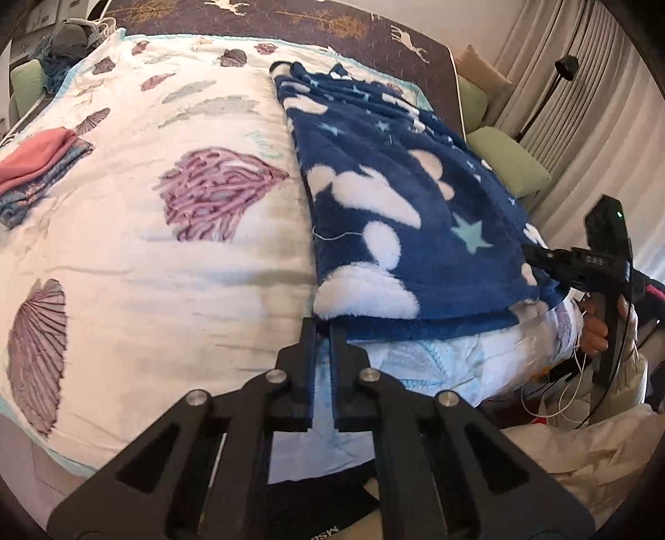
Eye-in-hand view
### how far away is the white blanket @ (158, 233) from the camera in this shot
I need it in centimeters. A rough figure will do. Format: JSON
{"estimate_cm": 13}

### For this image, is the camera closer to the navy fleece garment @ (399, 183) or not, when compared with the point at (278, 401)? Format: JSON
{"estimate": false}

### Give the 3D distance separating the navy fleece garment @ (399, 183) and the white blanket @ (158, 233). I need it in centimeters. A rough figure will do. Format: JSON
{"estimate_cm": 18}

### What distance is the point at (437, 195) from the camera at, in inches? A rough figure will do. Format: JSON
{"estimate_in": 8}

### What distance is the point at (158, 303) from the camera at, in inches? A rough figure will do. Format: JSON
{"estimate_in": 4}

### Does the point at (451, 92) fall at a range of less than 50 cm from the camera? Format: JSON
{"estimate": false}

